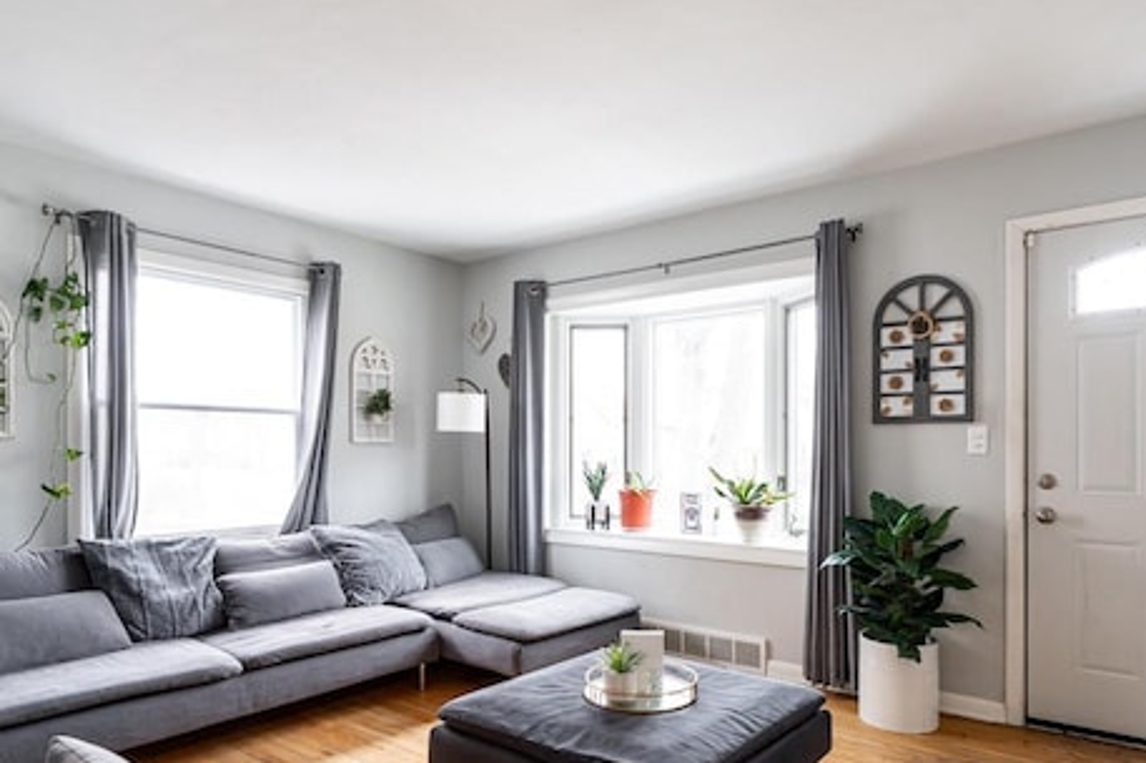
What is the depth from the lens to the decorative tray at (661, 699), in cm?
239.8
